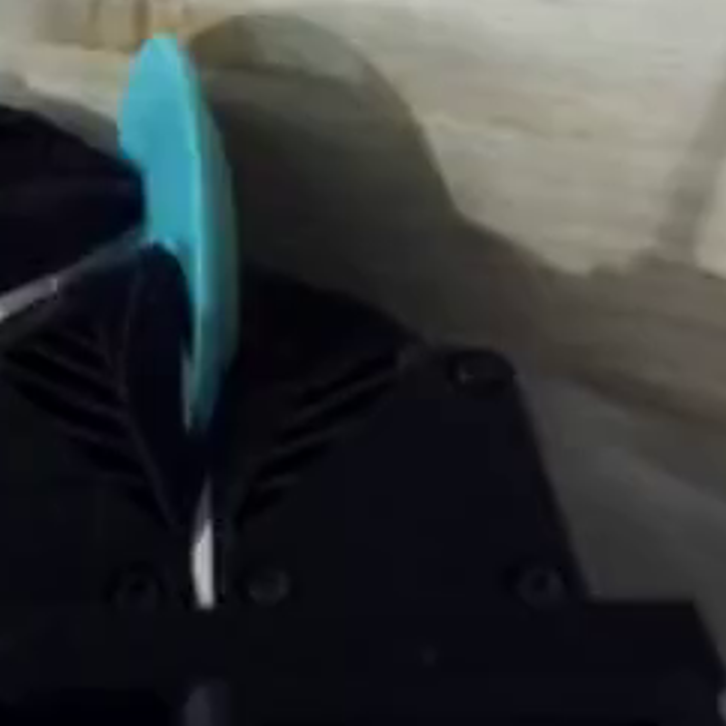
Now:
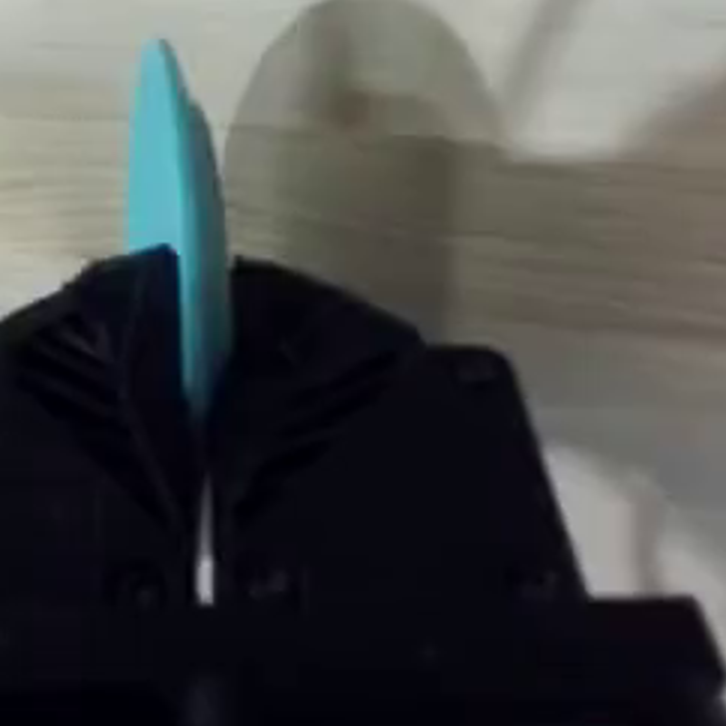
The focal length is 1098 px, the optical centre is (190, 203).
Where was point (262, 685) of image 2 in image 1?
on the gripper
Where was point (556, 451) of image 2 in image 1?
out of view
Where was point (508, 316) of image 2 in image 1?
out of view
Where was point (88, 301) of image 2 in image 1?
on the gripper
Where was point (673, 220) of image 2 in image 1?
out of view
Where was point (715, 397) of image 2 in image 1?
out of view
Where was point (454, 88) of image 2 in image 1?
out of view
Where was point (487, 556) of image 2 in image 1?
on the gripper
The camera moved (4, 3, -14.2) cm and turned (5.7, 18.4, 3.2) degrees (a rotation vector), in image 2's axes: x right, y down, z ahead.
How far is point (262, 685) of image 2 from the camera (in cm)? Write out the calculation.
Same point in image 1: it moves with the camera, so can't triangulate
Depth by eye ≈ 10.1 cm
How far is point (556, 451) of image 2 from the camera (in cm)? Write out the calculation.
Same point in image 1: out of view, so can't triangulate
Depth by eye ≈ 28.1 cm
